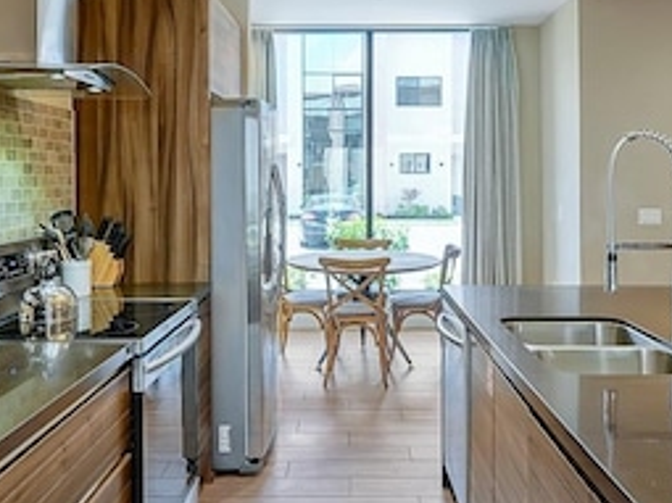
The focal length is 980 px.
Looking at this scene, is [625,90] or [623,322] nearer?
[623,322]

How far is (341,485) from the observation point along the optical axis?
167 inches

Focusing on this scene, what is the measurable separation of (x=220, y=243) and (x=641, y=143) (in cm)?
372

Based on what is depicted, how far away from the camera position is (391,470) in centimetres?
449

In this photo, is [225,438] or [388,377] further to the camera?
[388,377]

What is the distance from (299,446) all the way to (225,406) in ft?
2.26

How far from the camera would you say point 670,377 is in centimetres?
202

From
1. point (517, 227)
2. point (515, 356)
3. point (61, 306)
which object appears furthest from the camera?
point (517, 227)

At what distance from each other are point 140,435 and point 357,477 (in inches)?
72.6

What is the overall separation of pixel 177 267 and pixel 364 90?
462cm

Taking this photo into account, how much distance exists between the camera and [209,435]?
4355mm

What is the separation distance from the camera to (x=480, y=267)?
8.28m

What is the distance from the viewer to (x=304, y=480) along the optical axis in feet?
14.2

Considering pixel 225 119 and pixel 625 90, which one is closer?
pixel 225 119

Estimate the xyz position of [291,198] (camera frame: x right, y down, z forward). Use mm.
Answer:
(-394, -460, 8689)

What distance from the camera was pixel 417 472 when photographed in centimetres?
444

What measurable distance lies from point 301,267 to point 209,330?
250 centimetres

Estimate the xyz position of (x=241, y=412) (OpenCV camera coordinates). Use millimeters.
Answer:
(-426, 726, 4377)

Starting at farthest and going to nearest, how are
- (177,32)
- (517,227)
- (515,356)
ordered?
(517,227), (177,32), (515,356)

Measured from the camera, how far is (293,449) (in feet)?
16.0

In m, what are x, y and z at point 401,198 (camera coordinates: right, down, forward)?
(0.58, -0.46, 8.66)

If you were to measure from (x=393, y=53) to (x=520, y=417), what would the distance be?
6.75 meters

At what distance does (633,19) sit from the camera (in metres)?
6.85
